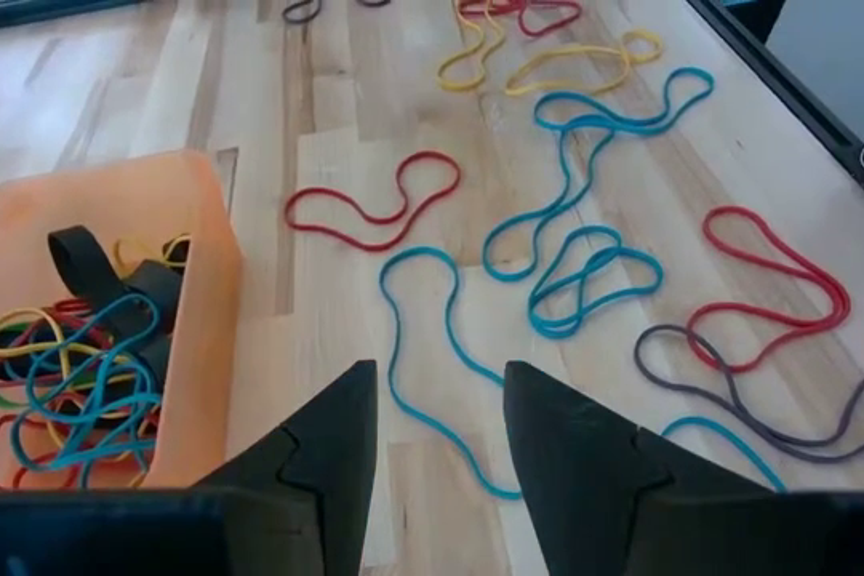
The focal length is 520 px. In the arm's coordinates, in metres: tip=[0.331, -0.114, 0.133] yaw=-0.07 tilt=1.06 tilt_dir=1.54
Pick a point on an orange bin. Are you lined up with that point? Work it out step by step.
Orange bin: at (146, 199)
Where the gripper would land, going straight down: (446, 547)
Error right in the picture ≈ -0.153 m
Error up in the picture ≈ 0.168 m
Picture right, in the arm's axes = (cos(yaw), sin(yaw)) = (cos(-0.07), sin(-0.07)) = (0.998, -0.070)
Picture up, in the arm's axes = (-sin(yaw), cos(yaw)) = (0.070, 0.998)
Move = error right · picture right + error up · picture up = -0.153 · (0.998, -0.070) + 0.168 · (0.070, 0.998) = (-0.141, 0.178) m
New position = tip + move = (0.331, -0.114) + (-0.141, 0.178) = (0.190, 0.064) m
Length of the move = √((-0.141)² + 0.178²) = 0.227 m
Lined up (within 0.02 m)? 0.227 ≥ 0.02, so no
